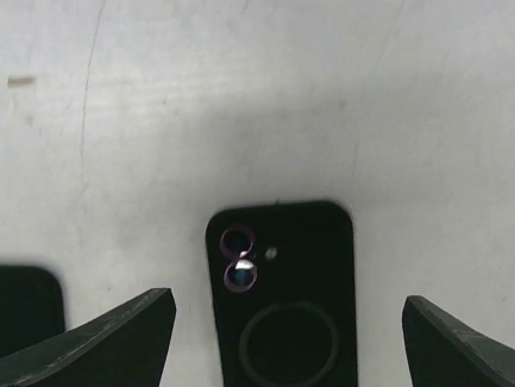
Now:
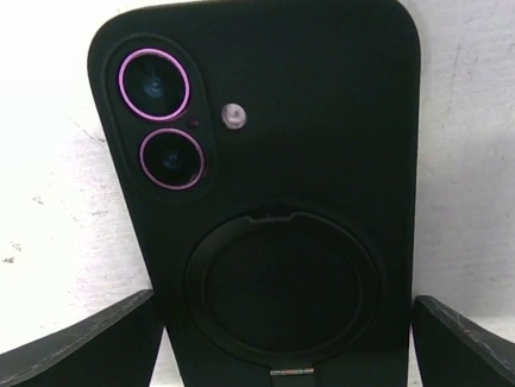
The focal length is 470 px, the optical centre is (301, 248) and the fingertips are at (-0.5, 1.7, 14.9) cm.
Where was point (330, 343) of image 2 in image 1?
[316, 377]
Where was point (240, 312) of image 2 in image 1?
[267, 359]
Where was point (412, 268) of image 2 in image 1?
[356, 336]
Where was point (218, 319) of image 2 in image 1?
[254, 364]
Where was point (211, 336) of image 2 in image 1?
[249, 375]
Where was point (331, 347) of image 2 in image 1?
[316, 380]
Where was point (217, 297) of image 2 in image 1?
[255, 350]
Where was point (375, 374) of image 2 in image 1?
out of view
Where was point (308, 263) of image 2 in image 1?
[304, 330]
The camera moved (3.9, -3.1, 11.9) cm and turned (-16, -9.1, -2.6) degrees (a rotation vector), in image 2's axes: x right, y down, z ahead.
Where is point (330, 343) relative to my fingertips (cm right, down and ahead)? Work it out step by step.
Match in image 1: (316, 377)
Lens distortion: small
With the camera's turn undone = (316, 377) rotated by (16, 9.1, 2.6) degrees = (387, 246)
Disparity in y = 246 − 343 = -97 px
Pixels from centre = 246 − 248 = -2 px
Depth = (focal length × move down − pixels from centre × move ahead) ÷ disparity = (470 × (-3.1) − (-2) × 11.9) ÷ (-97) = (-1457 − (-23.8)) ÷ (-97) = -1433.2 ÷ (-97) = 14.8 cm
Right of the camera = (x − centre x) × depth ÷ focal length = (330 − 301) × 14.8 ÷ 470 = 0.9 cm
Down from the camera = (y − centre y) × depth ÷ focal length = (343 − 248) × 14.8 ÷ 470 = 3.0 cm
From the fingertips = (right, down, depth) − fingertips = (0.9, 3.0, 14.8) − (-0.5, 1.7, 14.9) = (1.4, 1.3, -0.1) cm
Between the fingers? yes
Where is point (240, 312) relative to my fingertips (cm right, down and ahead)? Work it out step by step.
Match in image 1: (267, 359)
Lens distortion: small
With the camera's turn undone = (267, 359) rotated by (16, 9.1, 2.6) degrees = (340, 226)
Disparity in x = 340 − 240 = 100 px
Pixels from centre = 340 − 301 = 39 px
Depth = (focal length × move right − pixels from centre × move ahead) ÷ disparity = (470 × 3.9 − 39 × 11.9) ÷ 100 = (1833 − 464.1) ÷ 100 = 1368.9 ÷ 100 = 13.7 cm
Right of the camera = (x − centre x) × depth ÷ focal length = (240 − 301) × 13.7 ÷ 470 = -1.8 cm
Down from the camera = (y − centre y) × depth ÷ focal length = (312 − 248) × 13.7 ÷ 470 = 1.9 cm
From the fingertips = (right, down, depth) − fingertips = (-1.8, 1.9, 13.7) − (-0.5, 1.7, 14.9) = (-1.3, 0.2, -1.2) cm
Between the fingers? yes
